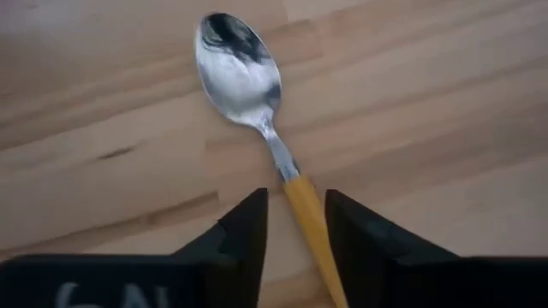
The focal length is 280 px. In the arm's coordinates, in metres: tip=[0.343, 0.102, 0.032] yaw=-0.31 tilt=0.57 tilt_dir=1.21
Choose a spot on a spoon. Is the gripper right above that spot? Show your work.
Spoon: pixel (256, 111)
Where the gripper would land: (293, 207)
Offset right in the picture ≈ -0.020 m
Offset up in the picture ≈ 0.051 m
Picture right, in the arm's axes = (cos(yaw), sin(yaw)) = (cos(-0.31), sin(-0.31)) = (0.952, -0.305)
Picture up, in the arm's axes = (-sin(yaw), cos(yaw)) = (0.305, 0.952)
Move = offset right × picture right + offset up × picture up = -0.020 × (0.952, -0.305) + 0.051 × (0.305, 0.952) = (-0.003, 0.055) m
Goal = tip + move = (0.343, 0.102) + (-0.003, 0.055) = (0.340, 0.157) m
Length of the move = √((-0.003)² + 0.055²) = 0.055 m
Lined up (within 0.02 m)? 0.055 ≥ 0.02, so no
